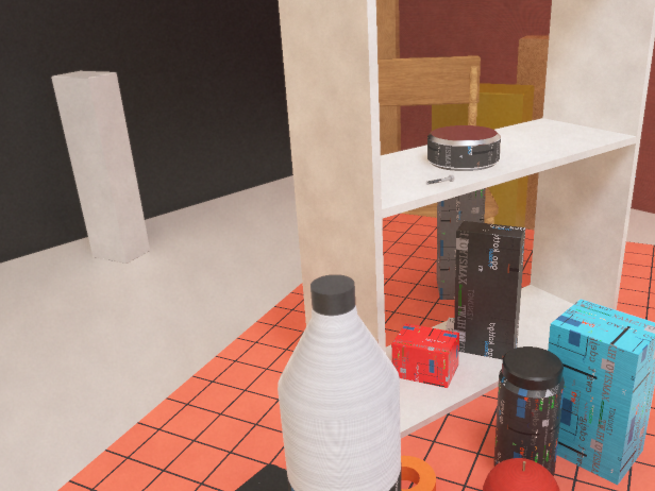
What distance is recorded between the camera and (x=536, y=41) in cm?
249.6

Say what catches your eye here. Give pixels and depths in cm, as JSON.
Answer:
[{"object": "can", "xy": [464, 148], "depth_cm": 69.6}, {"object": "box", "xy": [425, 354], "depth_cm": 79.5}, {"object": "jar", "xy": [528, 406], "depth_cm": 60.3}, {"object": "bottle", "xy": [340, 412], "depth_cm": 41.8}]

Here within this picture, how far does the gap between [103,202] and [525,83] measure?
1.823 metres

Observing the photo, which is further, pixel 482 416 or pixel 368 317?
pixel 482 416

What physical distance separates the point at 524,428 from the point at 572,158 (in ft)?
1.095

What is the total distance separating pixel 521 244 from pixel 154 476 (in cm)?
51.0

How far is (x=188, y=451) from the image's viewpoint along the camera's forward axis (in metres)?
0.745

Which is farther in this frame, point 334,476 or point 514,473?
point 514,473

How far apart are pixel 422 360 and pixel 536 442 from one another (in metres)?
0.208

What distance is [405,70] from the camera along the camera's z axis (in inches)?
82.32

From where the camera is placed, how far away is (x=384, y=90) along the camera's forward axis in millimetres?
2122

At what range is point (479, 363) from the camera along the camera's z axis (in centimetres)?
84.6

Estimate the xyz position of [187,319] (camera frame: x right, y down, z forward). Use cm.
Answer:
(-49.8, 26.5, 230.0)

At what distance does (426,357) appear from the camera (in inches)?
31.35

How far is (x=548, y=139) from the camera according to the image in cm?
81.8

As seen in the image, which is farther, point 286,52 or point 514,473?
point 286,52

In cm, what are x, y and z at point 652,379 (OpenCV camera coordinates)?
(33.8, 14.0, 63.7)

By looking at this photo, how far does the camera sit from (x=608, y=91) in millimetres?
829
